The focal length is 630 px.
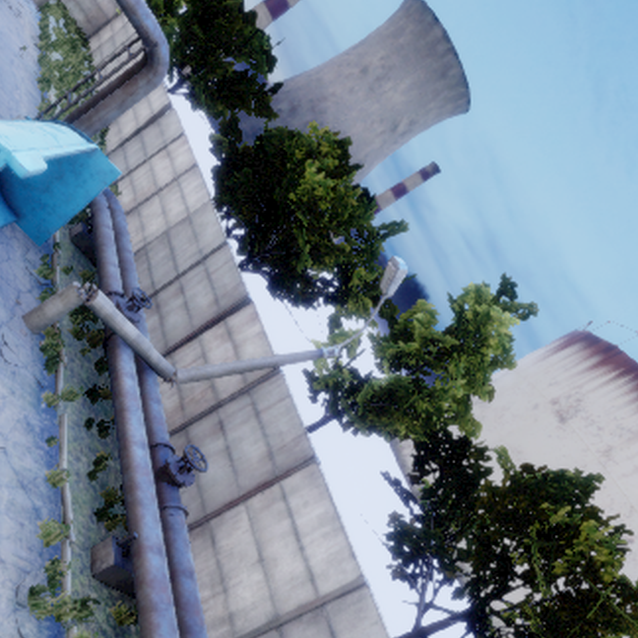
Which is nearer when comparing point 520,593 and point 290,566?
point 290,566

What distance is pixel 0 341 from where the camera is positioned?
11449 millimetres

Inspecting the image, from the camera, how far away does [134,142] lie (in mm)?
27861

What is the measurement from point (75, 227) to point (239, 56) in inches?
855

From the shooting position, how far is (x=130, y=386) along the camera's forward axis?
41.9 feet

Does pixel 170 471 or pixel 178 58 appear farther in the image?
pixel 178 58

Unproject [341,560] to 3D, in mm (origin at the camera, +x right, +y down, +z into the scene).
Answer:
(374, 4557, 11542)

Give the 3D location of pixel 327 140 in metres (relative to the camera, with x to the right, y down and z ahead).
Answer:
(0.09, -6.10, 23.25)

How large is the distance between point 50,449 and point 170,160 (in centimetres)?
1671

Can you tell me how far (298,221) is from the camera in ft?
78.2

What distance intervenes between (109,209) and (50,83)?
29.0 feet

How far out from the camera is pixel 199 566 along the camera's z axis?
1272cm

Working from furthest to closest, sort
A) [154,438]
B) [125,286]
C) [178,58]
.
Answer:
[178,58]
[125,286]
[154,438]

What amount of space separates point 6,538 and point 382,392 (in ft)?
42.2

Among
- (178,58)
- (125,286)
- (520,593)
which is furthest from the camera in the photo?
(520,593)

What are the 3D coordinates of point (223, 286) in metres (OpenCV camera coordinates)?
(-2.88, -0.88, 18.30)

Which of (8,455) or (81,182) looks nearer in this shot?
(8,455)

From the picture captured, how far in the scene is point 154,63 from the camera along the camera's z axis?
17583 millimetres

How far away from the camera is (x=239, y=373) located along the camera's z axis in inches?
594

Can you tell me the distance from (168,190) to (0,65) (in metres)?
6.88

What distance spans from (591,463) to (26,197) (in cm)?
7323

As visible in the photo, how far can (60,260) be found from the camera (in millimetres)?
16472

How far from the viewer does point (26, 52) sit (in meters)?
25.5
